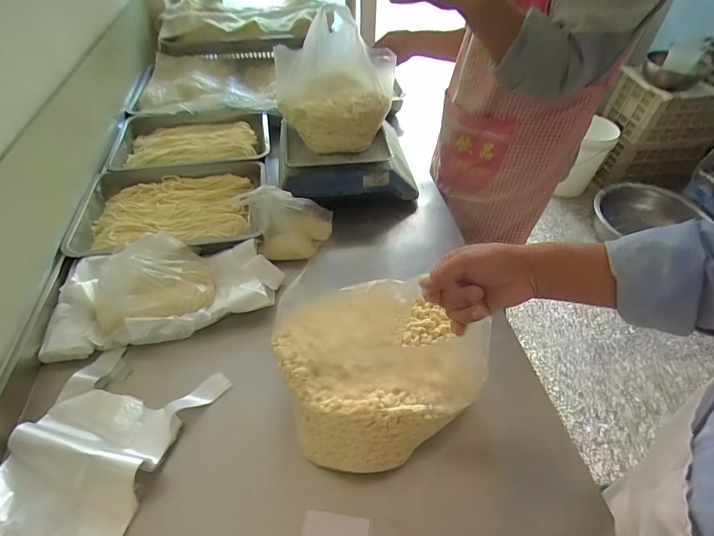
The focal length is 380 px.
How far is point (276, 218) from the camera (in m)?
0.741
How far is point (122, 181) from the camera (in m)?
0.782
